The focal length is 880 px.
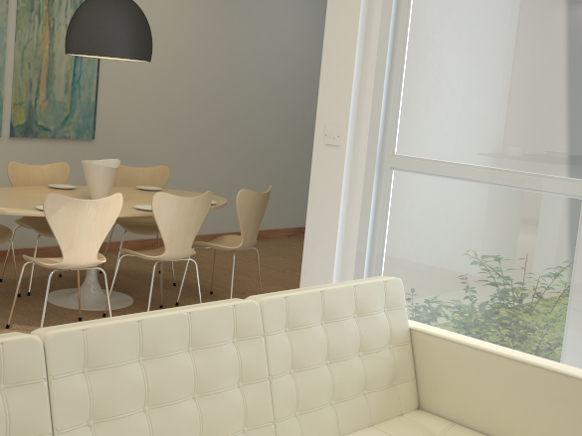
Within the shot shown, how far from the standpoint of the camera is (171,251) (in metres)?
5.62

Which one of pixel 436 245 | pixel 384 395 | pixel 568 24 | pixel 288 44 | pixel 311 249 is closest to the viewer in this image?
pixel 384 395

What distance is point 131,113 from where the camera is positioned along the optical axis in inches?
311

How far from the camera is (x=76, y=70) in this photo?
7.35 m

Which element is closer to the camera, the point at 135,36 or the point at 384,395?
the point at 384,395

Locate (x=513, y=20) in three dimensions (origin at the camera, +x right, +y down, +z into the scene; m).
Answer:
(1.17, -1.04, 4.66)

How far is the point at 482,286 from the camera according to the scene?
15.9ft

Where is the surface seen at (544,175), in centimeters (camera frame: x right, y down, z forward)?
(130, -22, 458)

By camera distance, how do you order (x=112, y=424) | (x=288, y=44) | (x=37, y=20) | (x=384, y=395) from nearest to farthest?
1. (x=112, y=424)
2. (x=384, y=395)
3. (x=37, y=20)
4. (x=288, y=44)

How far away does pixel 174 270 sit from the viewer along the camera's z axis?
24.5 feet

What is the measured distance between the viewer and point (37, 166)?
21.6 feet

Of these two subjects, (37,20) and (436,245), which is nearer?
(436,245)

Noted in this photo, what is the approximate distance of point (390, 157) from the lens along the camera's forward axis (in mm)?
5197

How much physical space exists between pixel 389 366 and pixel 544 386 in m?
0.54

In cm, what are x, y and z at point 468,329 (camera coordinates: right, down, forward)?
(98, 61, 492)

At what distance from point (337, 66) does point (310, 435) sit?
288 centimetres

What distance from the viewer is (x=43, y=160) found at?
7282 millimetres

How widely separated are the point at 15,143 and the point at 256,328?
16.1 ft

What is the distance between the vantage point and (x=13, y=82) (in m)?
6.93

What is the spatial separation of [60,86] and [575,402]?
5464mm

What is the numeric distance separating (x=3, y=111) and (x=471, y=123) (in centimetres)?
390

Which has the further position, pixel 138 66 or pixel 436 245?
pixel 138 66

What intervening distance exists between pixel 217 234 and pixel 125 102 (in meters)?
1.80
